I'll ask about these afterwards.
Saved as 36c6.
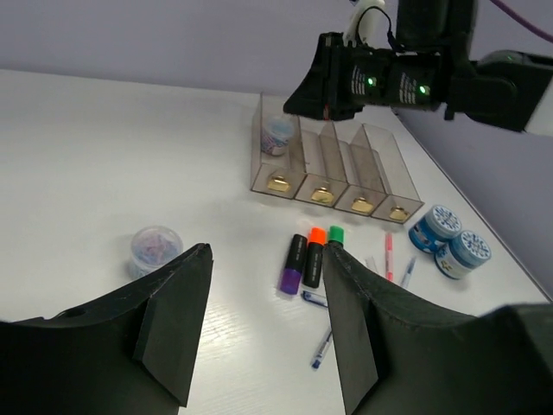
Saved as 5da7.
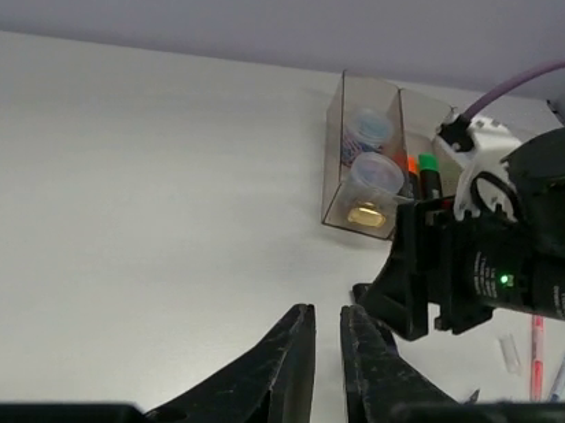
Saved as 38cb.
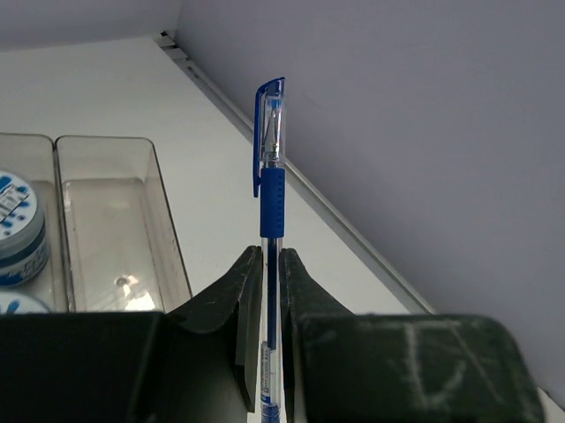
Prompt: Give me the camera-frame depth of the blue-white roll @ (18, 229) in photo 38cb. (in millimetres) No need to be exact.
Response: 216

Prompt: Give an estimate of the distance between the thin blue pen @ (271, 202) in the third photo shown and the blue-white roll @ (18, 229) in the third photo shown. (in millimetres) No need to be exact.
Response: 181

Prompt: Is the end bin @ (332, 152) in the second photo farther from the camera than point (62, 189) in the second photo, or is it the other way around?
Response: end bin @ (332, 152) in the second photo

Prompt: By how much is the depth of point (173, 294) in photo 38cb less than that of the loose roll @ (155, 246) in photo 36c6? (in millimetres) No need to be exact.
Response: 86

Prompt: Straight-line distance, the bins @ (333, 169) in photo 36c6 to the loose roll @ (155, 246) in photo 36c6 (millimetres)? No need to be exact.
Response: 414

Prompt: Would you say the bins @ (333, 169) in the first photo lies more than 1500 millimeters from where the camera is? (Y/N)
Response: N

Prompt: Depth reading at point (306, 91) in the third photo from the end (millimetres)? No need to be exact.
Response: 432

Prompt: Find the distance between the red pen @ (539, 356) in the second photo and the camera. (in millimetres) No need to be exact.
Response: 525

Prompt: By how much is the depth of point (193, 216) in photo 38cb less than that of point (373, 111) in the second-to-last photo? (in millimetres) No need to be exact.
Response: 305

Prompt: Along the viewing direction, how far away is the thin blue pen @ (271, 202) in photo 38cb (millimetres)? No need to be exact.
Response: 140

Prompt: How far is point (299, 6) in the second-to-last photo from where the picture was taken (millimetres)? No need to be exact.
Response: 727

